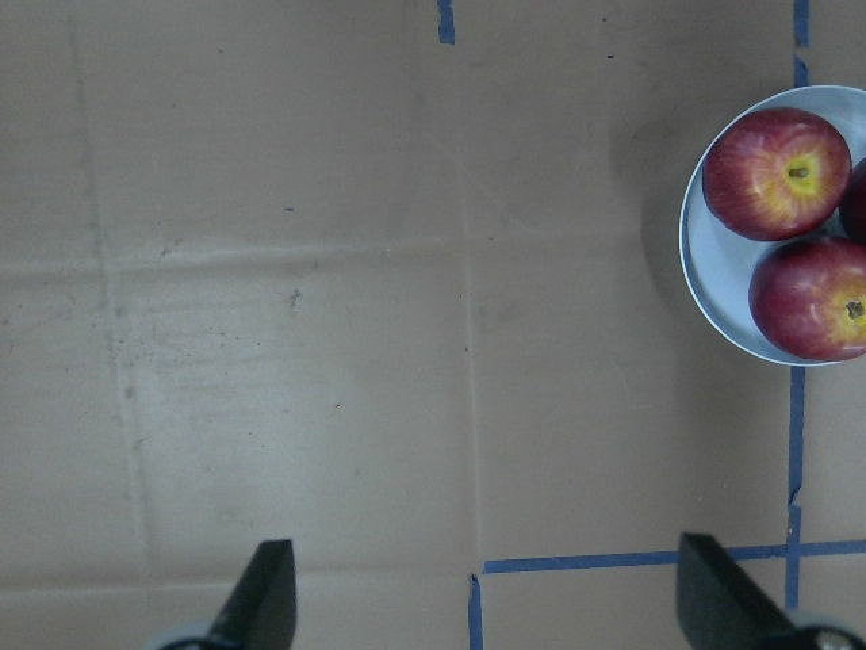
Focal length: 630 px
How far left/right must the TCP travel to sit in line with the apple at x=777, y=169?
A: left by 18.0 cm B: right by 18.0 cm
B
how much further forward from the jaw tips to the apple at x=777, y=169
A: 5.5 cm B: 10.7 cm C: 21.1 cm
C
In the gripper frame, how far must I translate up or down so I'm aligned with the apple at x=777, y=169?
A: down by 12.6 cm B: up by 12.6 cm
B
